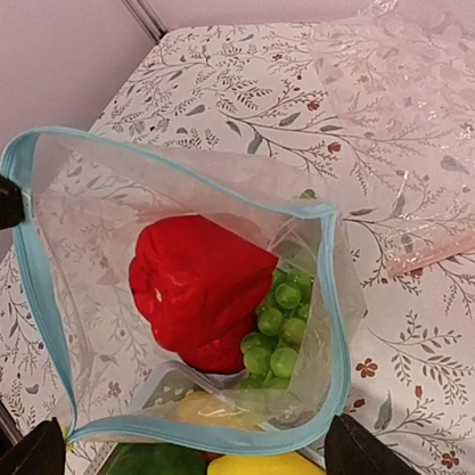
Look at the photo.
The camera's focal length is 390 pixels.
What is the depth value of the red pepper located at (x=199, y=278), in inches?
8.0
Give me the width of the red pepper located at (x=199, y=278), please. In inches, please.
3.3
